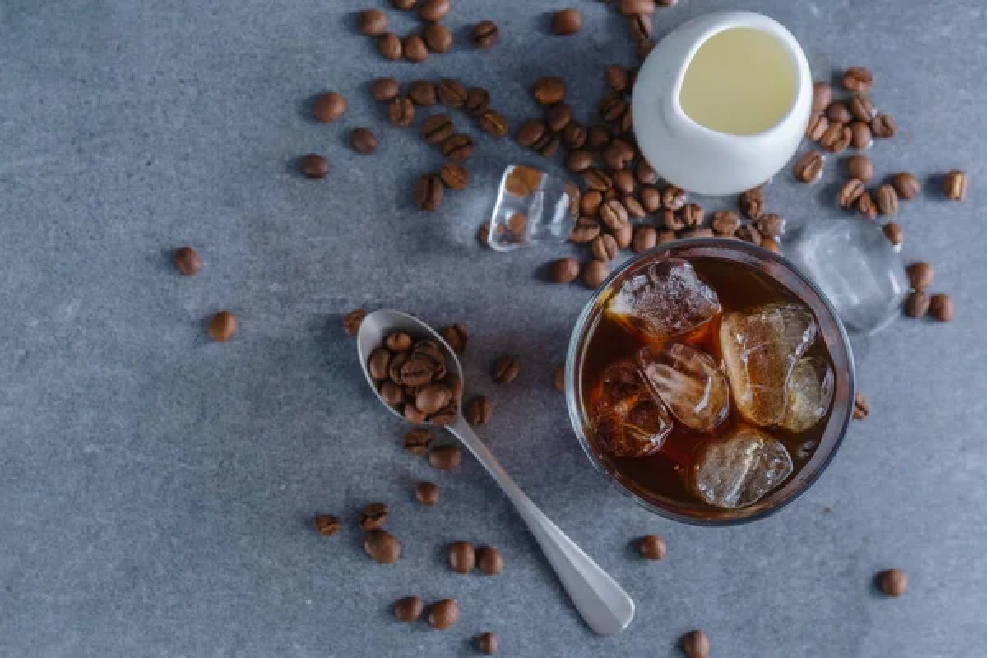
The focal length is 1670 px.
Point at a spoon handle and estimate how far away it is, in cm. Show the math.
Location: (560, 550)
Endpoints: (456, 418), (622, 629)
Apparent span = sqrt((622 - 456)^2 + (629 - 418)^2) = 268 px
Real span ≈ 8.6 cm
Distance from the camera = focal length * real span / apparent span = 1670 * 8.6 / 268 = 53.6 cm
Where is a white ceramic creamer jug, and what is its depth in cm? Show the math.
Location: (722, 102)
Endpoints: (663, 176), (783, 27)
Apparent span = sqrt((783 - 663)^2 + (176 - 27)^2) = 191 px
Real span ≈ 5.9 cm
Distance from the camera = focal length * real span / apparent span = 1670 * 5.9 / 191 = 51.6 cm
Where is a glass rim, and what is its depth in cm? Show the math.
Location: (721, 247)
Endpoints: (569, 336), (849, 418)
Apparent span = sqrt((849 - 569)^2 + (418 - 336)^2) = 292 px
Real span ≈ 8.6 cm
Distance from the camera = focal length * real span / apparent span = 1670 * 8.6 / 292 = 49.2 cm
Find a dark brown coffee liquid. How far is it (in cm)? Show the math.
Location: (683, 440)
Endpoints: (637, 492), (749, 268)
Apparent span = sqrt((749 - 637)^2 + (492 - 268)^2) = 250 px
Real span ≈ 7.4 cm
Distance from the camera = focal length * real span / apparent span = 1670 * 7.4 / 250 = 49.4 cm
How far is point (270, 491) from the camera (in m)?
0.54
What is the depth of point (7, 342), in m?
0.53
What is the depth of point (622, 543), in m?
0.54
